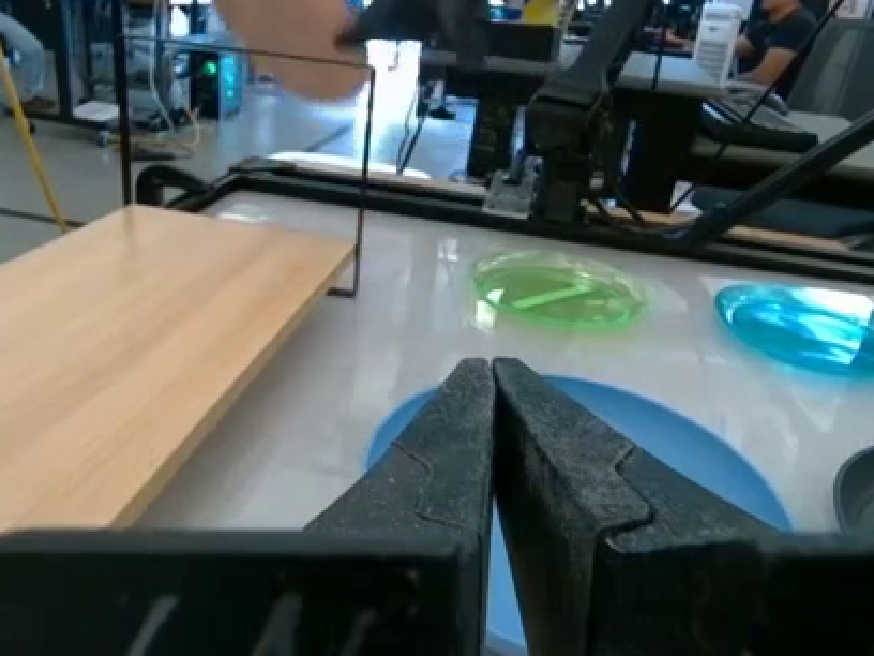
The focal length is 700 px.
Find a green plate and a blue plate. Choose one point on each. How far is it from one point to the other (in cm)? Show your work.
Green plate: at (553, 290), depth ≈ 60.8 cm
Blue plate: at (815, 326), depth ≈ 58.2 cm
Difference in the image plane ≈ 21.9 cm
Depth difference = 60.8 - 58.2 = 2.6 cm
Distance = √(difference in the image plane² + depth difference²) = √(21.9² + 2.6²) = 22.1 cm
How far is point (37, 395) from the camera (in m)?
0.327
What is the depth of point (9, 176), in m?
3.199
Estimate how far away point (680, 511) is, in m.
0.061
